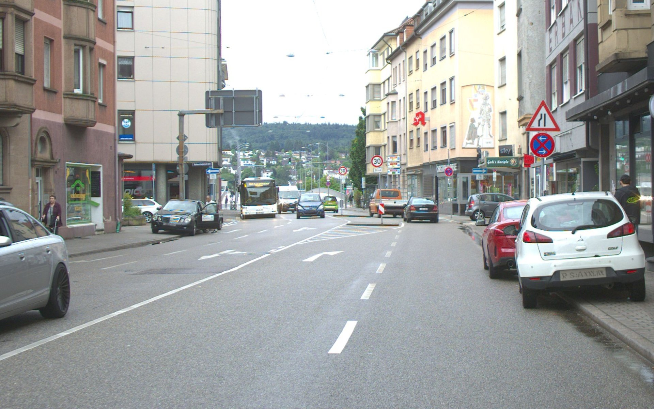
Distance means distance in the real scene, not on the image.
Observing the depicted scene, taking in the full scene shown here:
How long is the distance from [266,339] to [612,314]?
4777 mm

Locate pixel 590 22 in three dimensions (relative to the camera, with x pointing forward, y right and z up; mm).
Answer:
(30918, 7041, 4675)

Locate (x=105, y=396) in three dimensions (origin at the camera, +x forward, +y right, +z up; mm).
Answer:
(8908, -1673, -1485)

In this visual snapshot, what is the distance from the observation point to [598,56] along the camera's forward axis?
29376mm

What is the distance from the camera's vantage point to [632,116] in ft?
85.9

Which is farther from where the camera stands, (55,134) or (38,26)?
(55,134)

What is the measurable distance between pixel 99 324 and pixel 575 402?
6702mm

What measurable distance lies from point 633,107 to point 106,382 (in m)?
17.6

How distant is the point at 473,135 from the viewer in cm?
7670

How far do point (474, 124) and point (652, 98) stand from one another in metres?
55.0

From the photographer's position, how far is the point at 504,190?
7433 cm

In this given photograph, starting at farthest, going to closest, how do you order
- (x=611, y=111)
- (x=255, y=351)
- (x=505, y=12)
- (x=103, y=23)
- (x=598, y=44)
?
(x=505, y=12), (x=103, y=23), (x=598, y=44), (x=611, y=111), (x=255, y=351)

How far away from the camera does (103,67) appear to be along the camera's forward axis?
4200 cm

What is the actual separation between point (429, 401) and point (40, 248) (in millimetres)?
6405

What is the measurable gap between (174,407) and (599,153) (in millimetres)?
26044

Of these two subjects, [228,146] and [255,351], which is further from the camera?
[228,146]

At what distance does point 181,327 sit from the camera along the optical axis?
13.6 metres

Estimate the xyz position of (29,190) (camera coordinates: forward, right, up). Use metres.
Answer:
(35.87, -9.09, 0.30)

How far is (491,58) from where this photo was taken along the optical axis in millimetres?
76667

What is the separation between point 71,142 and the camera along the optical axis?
39.9m

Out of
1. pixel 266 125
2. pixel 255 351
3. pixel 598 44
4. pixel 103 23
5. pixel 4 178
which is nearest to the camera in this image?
pixel 255 351

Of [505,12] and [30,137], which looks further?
[505,12]

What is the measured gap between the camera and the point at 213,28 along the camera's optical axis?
73.0 metres
